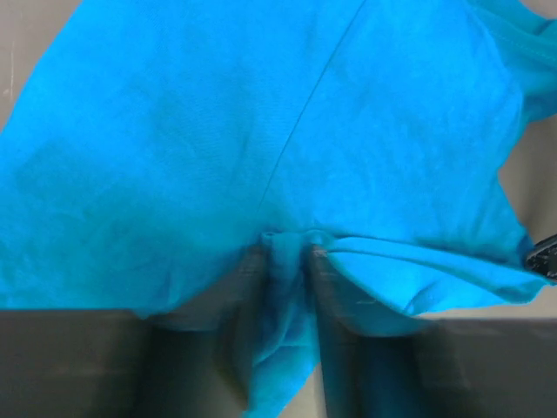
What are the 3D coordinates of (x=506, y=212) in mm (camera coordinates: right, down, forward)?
(117, 2, 175)

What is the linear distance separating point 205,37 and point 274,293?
105mm

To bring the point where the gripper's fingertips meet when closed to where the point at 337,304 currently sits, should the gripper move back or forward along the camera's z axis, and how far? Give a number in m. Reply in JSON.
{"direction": "back", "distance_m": 0.066}

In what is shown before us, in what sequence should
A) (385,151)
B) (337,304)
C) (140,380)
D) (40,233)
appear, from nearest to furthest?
(140,380)
(337,304)
(40,233)
(385,151)

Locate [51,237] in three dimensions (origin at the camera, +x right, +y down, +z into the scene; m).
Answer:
(-0.083, 0.010, 0.120)

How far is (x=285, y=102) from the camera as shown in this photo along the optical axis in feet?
0.447

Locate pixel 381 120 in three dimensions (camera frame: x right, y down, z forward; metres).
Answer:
(0.041, -0.037, 0.142)

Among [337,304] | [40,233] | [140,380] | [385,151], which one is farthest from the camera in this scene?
[385,151]

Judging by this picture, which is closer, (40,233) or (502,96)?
(40,233)

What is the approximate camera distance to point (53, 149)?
0.388 feet

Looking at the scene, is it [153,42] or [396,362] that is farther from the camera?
[153,42]

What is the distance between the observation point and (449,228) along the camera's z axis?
6.41 inches

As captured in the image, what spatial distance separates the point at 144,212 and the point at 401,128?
0.362 ft

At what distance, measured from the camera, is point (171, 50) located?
0.415 ft

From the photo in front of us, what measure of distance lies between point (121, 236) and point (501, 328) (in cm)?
12.7

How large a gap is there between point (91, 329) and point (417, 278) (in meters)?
0.153

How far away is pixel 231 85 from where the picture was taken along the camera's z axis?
13.2 cm

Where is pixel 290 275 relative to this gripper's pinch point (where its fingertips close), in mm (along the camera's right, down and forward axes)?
(2, 8, -7)

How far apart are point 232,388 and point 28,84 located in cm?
12.1

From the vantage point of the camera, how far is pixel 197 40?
12.8cm

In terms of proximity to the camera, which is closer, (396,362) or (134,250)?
(396,362)

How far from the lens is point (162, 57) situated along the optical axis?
126 millimetres

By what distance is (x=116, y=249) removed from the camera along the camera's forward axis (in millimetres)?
128

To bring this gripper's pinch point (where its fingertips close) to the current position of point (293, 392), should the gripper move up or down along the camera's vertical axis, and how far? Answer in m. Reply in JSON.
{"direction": "down", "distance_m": 0.064}

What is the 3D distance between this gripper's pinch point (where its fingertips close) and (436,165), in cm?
7.8

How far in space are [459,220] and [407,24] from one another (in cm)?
9.2

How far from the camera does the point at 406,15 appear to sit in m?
0.142
